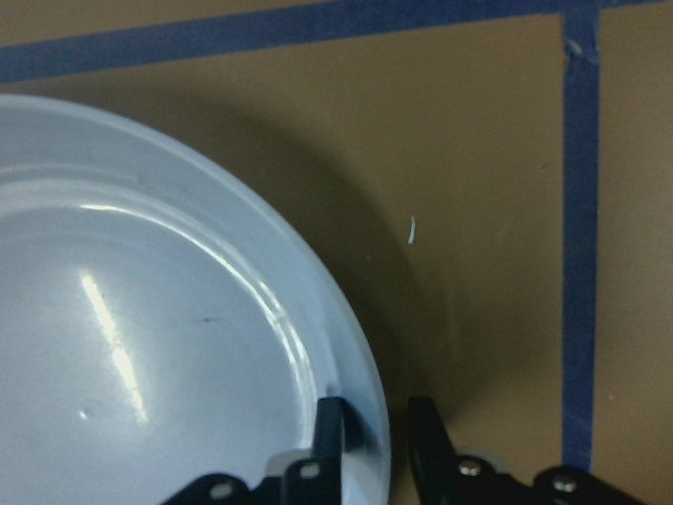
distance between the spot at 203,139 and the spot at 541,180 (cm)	9.8
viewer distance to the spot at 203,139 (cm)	14.2
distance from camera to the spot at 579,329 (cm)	15.0
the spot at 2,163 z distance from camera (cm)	13.8
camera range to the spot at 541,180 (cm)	14.0
